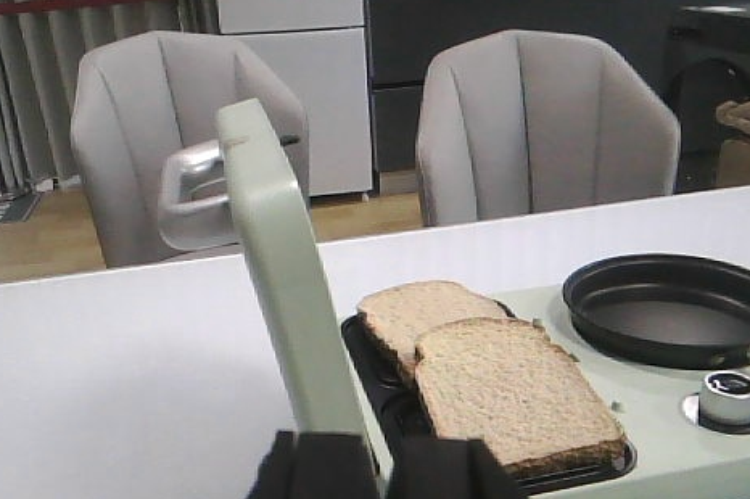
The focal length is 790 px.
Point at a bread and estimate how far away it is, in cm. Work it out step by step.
Pixel: (498, 385)
Opposite edges: (427, 411), (584, 380)
Size in pixels = sqrt((584 - 427)^2 + (411 - 380)^2) = 160 px
True size ≈ 10.1 cm
Distance from the camera = focal length * true size / size in pixels = 790 * 10.1 / 160 = 49.9 cm
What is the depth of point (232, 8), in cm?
305.5
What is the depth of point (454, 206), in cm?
138.7
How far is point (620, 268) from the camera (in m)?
0.657
